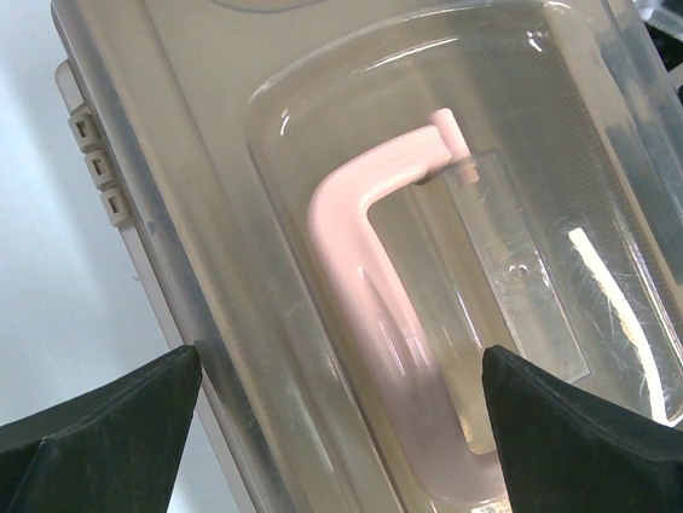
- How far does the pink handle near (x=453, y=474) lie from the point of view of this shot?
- About 133 millimetres.
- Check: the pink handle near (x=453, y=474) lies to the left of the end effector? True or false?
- False.
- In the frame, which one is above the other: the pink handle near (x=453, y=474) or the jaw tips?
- The jaw tips.
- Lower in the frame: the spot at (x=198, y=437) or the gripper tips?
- The spot at (x=198, y=437).
